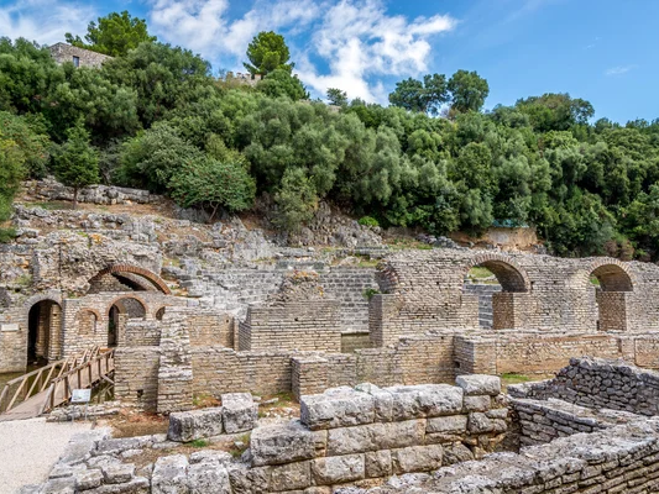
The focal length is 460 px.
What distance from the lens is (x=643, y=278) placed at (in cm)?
1298

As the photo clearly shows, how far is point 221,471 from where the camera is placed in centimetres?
339

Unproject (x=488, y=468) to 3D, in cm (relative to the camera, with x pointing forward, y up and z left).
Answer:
(313, -151, -109)

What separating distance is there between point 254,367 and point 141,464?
139 inches

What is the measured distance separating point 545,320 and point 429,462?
29.1ft

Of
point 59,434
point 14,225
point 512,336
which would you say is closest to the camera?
point 59,434

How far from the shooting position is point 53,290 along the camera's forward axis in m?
15.8

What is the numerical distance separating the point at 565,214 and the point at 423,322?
109 ft

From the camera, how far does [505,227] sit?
36.6 metres

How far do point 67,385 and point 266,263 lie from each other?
16.3m

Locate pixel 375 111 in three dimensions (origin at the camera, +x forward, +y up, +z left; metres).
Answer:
(42.57, 12.46, -4.23)

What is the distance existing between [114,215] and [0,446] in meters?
21.7

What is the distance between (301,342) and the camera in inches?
362

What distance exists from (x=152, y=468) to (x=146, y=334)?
6677 mm

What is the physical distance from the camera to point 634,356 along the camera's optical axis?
9722mm

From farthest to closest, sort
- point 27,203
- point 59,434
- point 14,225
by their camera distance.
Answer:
point 27,203 → point 14,225 → point 59,434

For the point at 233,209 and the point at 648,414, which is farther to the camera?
the point at 233,209

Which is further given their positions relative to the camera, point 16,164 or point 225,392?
point 16,164

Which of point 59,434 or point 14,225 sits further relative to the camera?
point 14,225

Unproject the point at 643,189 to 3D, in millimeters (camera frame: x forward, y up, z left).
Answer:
(41612, 5274, -28815)

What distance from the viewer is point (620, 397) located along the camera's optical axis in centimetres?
562

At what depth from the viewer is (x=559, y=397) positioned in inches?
240

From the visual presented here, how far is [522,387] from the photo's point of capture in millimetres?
6177
